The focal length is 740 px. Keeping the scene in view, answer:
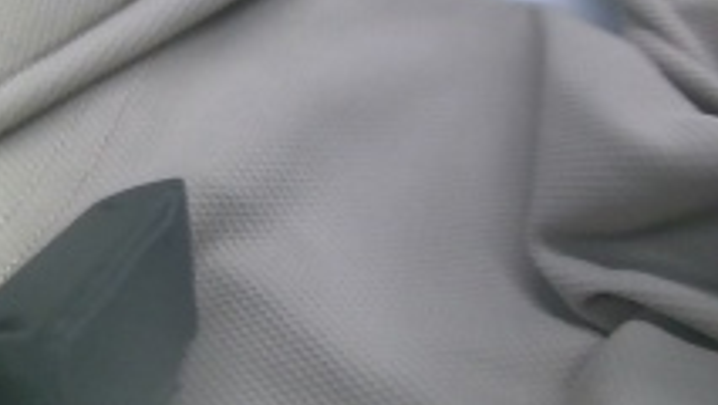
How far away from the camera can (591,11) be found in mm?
121

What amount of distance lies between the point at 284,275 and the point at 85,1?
0.06 metres

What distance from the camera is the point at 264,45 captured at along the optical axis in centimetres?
11.1

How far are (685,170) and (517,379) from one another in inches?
1.23

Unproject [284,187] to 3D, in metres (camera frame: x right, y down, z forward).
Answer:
(-0.009, -0.002, 0.097)

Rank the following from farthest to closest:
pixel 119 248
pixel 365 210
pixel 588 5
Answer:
pixel 588 5
pixel 365 210
pixel 119 248

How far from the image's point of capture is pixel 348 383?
3.26 inches

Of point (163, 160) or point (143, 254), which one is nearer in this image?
point (143, 254)

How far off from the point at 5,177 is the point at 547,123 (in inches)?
2.75

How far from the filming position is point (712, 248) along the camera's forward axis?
0.09 metres

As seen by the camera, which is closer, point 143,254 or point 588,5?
point 143,254

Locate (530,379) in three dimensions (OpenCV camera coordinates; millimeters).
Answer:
(21, 21, 87)

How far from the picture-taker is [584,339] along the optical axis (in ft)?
0.29

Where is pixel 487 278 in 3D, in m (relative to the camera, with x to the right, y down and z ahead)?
(0.016, 0.010, 0.092)

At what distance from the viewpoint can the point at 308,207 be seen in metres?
0.10

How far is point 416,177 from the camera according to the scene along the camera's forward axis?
99 millimetres

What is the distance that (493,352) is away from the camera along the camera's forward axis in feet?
0.29

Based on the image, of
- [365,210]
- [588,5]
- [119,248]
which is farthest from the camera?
[588,5]

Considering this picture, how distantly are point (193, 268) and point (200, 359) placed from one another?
0.035ft

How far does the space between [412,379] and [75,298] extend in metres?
0.04

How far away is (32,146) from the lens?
9.8 cm

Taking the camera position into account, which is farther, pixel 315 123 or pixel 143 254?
pixel 315 123

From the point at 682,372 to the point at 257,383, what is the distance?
0.05 meters
